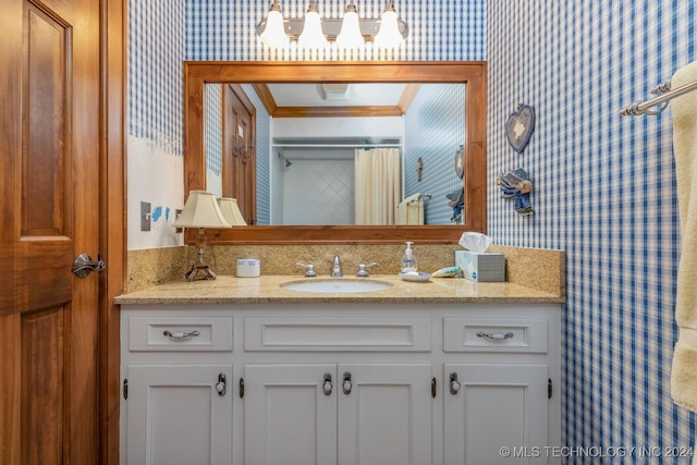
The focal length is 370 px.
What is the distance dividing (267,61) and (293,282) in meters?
1.05

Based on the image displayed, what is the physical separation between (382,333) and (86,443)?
95 centimetres

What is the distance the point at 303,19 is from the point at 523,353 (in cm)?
167

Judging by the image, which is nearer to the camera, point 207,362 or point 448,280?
point 207,362

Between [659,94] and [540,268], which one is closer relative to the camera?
[659,94]

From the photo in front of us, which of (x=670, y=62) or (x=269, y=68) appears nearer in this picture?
(x=670, y=62)

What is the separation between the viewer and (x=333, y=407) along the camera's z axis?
121 centimetres

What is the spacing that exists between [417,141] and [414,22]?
1.89 ft

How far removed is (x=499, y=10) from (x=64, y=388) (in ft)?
6.96

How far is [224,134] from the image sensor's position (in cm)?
175

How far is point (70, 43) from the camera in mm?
1026

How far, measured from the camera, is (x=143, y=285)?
4.45 feet

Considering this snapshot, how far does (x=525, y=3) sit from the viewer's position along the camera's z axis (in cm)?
142

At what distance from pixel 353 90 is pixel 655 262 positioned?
1363mm

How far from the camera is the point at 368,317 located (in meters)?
1.21

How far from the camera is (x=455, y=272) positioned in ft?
5.40

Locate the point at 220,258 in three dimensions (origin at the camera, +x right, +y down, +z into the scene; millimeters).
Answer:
(-607, 124, 1742)

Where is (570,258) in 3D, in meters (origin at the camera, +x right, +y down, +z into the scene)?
(0.71, 0.08, 1.17)

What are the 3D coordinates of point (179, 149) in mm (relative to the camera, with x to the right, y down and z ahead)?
(-769, -376, 1668)

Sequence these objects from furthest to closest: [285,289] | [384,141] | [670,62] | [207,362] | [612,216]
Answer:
[384,141] > [285,289] > [207,362] > [612,216] > [670,62]

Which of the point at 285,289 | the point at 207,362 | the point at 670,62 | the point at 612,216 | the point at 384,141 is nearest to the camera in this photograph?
the point at 670,62

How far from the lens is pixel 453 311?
1214 mm

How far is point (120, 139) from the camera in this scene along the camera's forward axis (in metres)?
1.22
